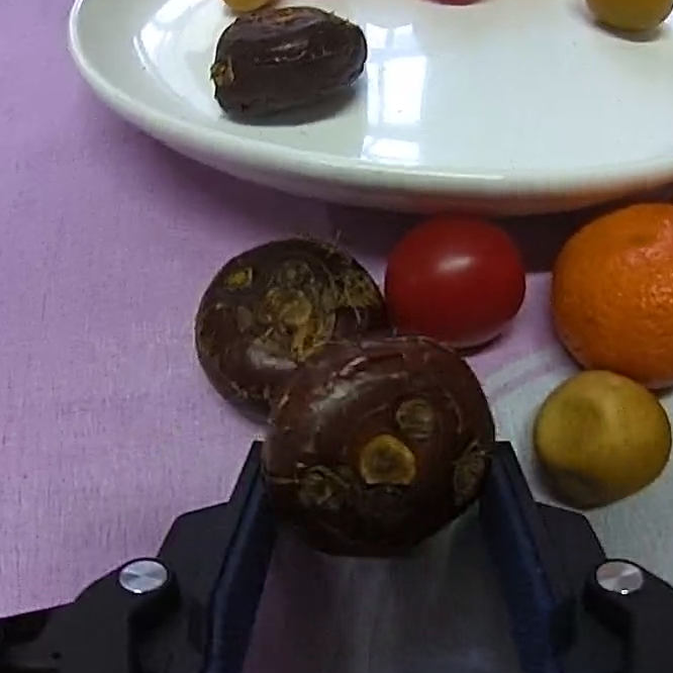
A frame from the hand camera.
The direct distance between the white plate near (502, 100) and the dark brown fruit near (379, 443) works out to 13cm.
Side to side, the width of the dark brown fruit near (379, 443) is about 4cm.
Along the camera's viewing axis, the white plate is 19cm out.
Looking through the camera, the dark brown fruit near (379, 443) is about 10cm away.
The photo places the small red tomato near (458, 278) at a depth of 13cm.
